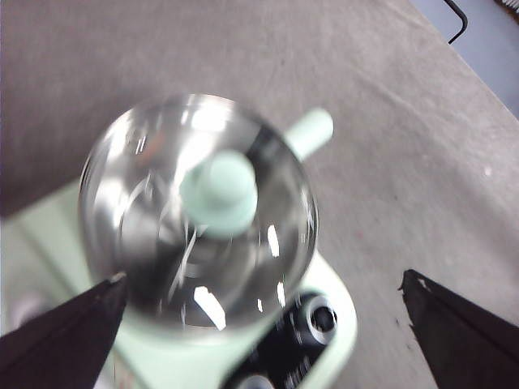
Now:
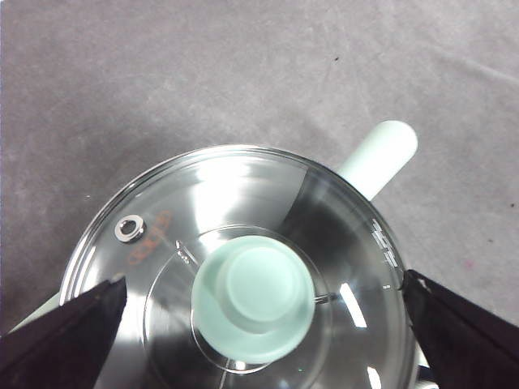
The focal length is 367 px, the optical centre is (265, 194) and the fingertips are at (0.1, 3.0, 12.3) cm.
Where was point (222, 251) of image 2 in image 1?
[203, 162]
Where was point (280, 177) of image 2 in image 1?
[240, 131]
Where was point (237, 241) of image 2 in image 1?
[214, 155]
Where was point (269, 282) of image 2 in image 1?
[234, 177]
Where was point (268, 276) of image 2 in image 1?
[234, 174]
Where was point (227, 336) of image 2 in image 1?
[200, 212]
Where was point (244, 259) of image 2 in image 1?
[221, 162]
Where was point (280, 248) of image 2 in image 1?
[242, 162]
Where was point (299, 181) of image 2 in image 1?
[253, 137]
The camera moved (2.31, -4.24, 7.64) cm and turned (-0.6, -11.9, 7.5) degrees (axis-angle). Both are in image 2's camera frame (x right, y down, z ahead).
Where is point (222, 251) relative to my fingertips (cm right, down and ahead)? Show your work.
In image 1: (203, 162)
Lens distortion: small
With the camera's turn undone = (203, 162) rotated by (0.6, 11.9, -7.5) degrees = (276, 162)
Disparity in y = 162 - 251 = -89 px
Pixels from centre = 162 - 194 = -32 px
Depth = (focal length · move down - pixels from centre · move ahead) / disparity = (367 · (-4.24) - (-32) · 7.64) / (-89) = (-1556.08 - (-244.48)) / (-89) = -1311.6 / (-89) = 14.7 cm
Right of the camera = (x - centre x) · depth / focal length = (222 - 265) · 14.7 / 367 = -1.7 cm
Down from the camera = (y - centre y) · depth / focal length = (251 - 194) · 14.7 / 367 = 2.3 cm
Offset = (right, down, depth) - fingertips = (-1.7, 2.3, 14.7) - (0.1, 3.0, 12.3) = (-1.8, -0.7, 2.4) cm
Between the fingers? no
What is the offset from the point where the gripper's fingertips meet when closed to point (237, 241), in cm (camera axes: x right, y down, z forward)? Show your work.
In image 1: (214, 155)
Lens distortion: small
With the camera's turn undone = (214, 155) rotated by (0.6, 11.9, -7.5) degrees = (285, 153)
Disparity in y = 153 - 241 = -88 px
Pixels from centre = 153 - 194 = -41 px
Depth = (focal length · move down - pixels from centre · move ahead) / disparity = (367 · (-4.24) - (-41) · 7.64) / (-88) = (-1556.08 - (-313.24)) / (-88) = -1242.84 / (-88) = 14.1 cm
Right of the camera = (x - centre x) · depth / focal length = (237 - 265) · 14.1 / 367 = -1.1 cm
Down from the camera = (y - centre y) · depth / focal length = (241 - 194) · 14.1 / 367 = 1.8 cm
Offset = (right, down, depth) - fingertips = (-1.1, 1.8, 14.1) - (0.1, 3.0, 12.3) = (-1.2, -1.2, 1.8) cm
Between the fingers? no
